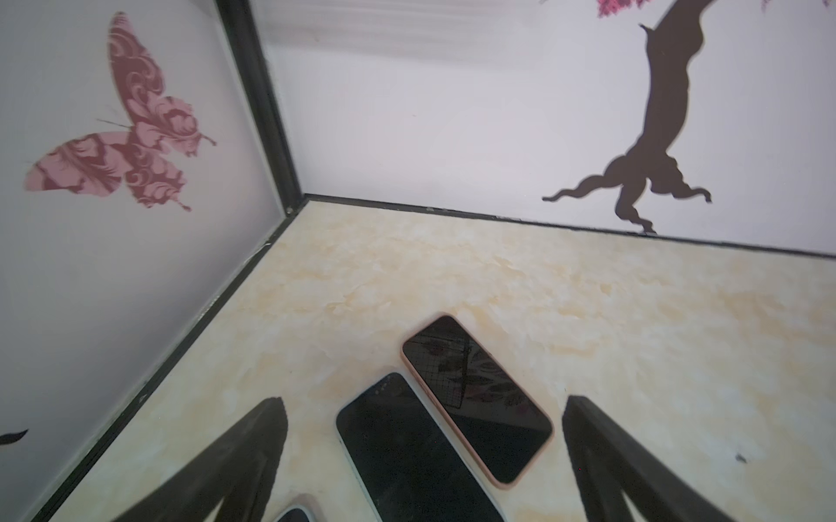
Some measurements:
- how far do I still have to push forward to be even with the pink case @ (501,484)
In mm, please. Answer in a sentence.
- The forward distance from the fingertips along the gripper's pointing direction to the pink case @ (501,484) is 63 mm.
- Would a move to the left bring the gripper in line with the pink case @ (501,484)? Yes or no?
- no
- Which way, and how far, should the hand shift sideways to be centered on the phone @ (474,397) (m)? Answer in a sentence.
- The side offset from the fingertips to the phone @ (474,397) works out to 0.050 m to the right.
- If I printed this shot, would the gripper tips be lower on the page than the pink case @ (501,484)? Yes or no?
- No.
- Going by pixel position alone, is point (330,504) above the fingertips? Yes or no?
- No.
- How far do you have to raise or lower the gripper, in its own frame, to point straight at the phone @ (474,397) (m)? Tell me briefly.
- The gripper should go 0.148 m down.
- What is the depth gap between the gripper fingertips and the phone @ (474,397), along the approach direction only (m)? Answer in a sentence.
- The forward distance from the fingertips along the gripper's pointing direction to the phone @ (474,397) is 0.121 m.
